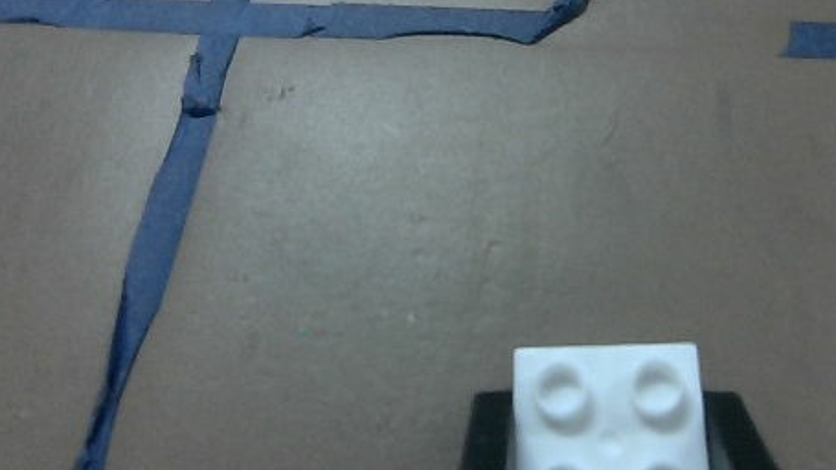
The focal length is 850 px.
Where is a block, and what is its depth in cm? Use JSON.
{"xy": [609, 417], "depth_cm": 14.4}
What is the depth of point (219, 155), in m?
0.193
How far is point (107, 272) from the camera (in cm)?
18.1
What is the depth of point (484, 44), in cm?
20.4
